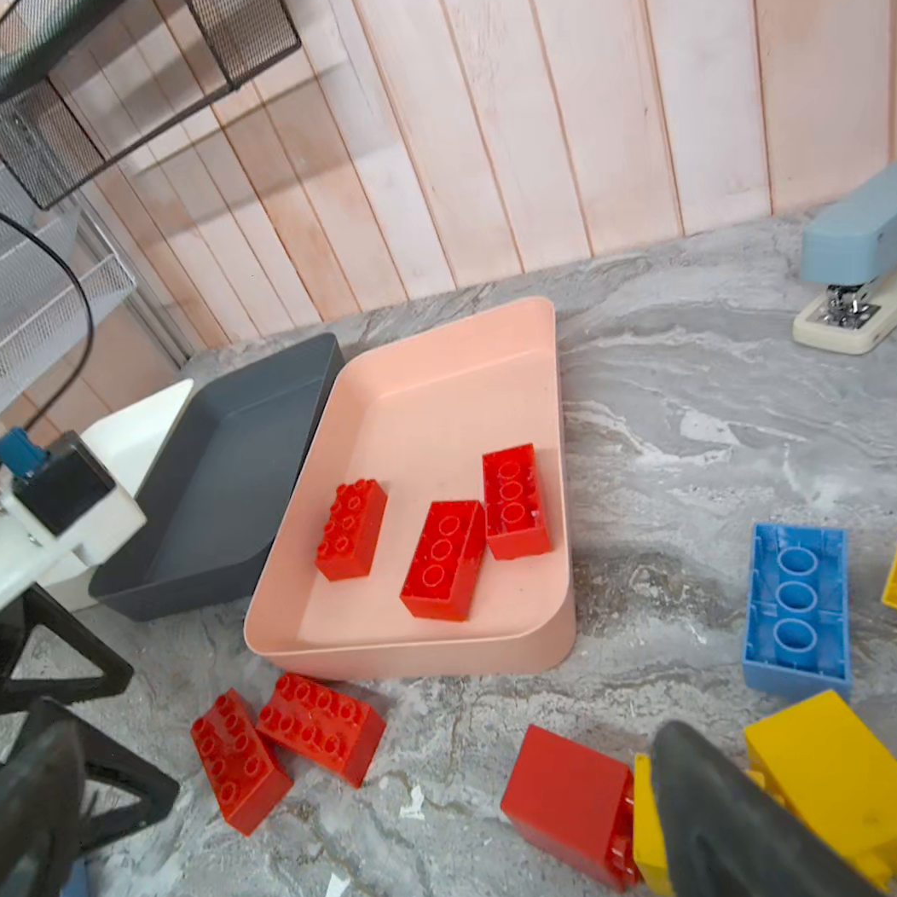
Since the blue lego @ [794, 660] won't move, the salmon pink tray @ [447, 397] must go to the right in the image to meet it.
The red lego @ [567, 802], when compared with the yellow brick @ [828, 766] in the photo, sits on the left.
Pushing the blue lego @ [794, 660] to the salmon pink tray @ [447, 397] moves it, in depth from the camera, farther
In image terms, the vertical direction the yellow brick @ [828, 766] must move to reach the salmon pink tray @ [447, 397] is up.
